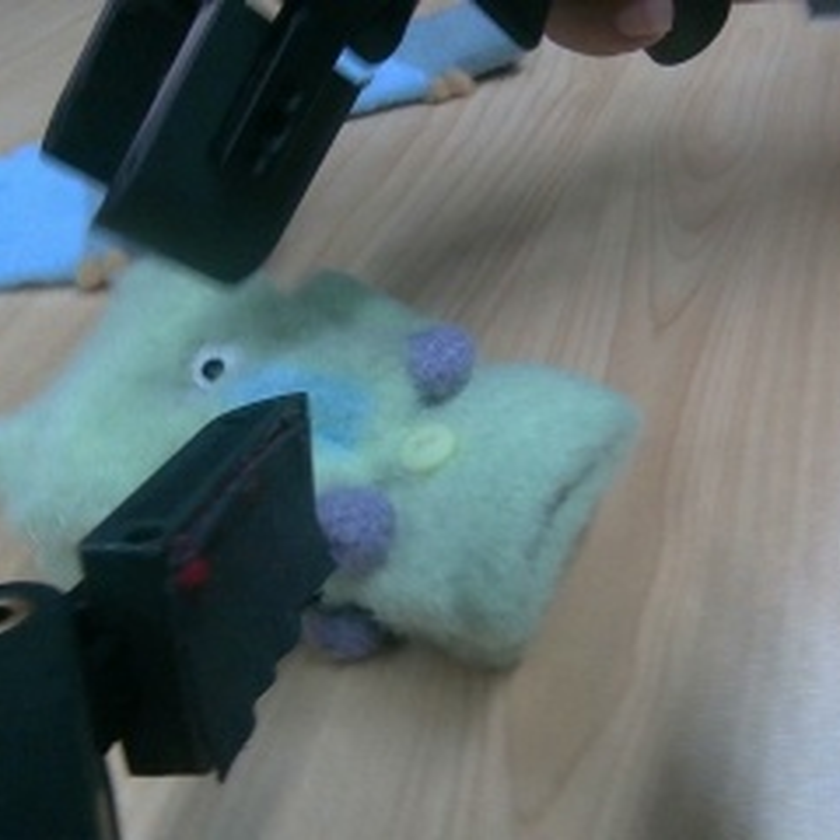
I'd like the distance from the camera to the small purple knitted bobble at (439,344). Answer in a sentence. Measured from the camera, the small purple knitted bobble at (439,344) is 14.6 cm away.
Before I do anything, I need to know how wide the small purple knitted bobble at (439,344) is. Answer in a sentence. The width of the small purple knitted bobble at (439,344) is 1.3 cm.
